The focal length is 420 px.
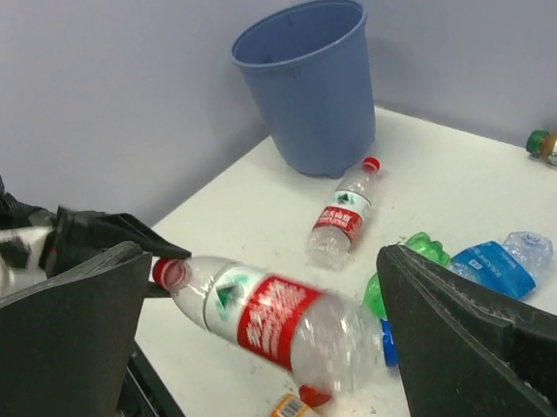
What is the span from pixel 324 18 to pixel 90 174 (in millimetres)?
539

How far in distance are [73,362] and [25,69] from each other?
0.73m

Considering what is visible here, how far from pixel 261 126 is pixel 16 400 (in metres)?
1.00

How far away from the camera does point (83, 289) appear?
9.8 centimetres

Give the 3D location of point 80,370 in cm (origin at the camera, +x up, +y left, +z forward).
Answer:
(-3.8, 4.6, 9.7)

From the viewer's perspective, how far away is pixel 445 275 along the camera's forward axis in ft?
0.36

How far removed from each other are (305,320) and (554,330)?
21.8 centimetres

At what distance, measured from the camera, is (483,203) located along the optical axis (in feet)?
2.24

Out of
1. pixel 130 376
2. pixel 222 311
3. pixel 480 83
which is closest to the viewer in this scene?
pixel 222 311

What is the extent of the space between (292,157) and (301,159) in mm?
28

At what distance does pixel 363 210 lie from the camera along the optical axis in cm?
70.1

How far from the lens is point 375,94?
0.95 metres

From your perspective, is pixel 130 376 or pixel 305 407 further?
pixel 130 376

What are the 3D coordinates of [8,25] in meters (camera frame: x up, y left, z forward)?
(0.285, 0.420, 0.631)

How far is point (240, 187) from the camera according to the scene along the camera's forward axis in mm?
905

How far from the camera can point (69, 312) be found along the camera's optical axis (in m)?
0.09

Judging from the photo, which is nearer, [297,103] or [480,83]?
[297,103]

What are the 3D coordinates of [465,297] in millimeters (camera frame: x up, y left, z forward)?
(-20, -41, 94)

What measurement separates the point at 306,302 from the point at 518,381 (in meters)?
0.23

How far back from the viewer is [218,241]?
2.652 feet

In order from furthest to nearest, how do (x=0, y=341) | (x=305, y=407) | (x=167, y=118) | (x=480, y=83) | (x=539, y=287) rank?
(x=167, y=118) > (x=480, y=83) > (x=539, y=287) > (x=305, y=407) > (x=0, y=341)

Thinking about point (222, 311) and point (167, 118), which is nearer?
point (222, 311)

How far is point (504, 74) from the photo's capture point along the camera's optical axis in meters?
0.69
